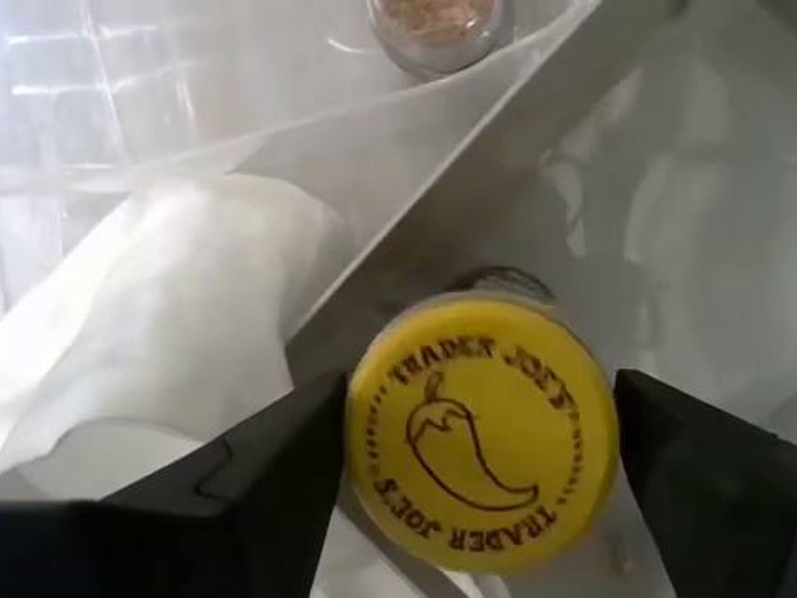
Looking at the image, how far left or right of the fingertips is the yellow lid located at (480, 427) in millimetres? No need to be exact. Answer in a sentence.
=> The left-right offset of the yellow lid located at (480, 427) with respect to the end effector is 3 mm left.
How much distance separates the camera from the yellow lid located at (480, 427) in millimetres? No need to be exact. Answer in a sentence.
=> Measured from the camera, the yellow lid located at (480, 427) is 87 mm away.
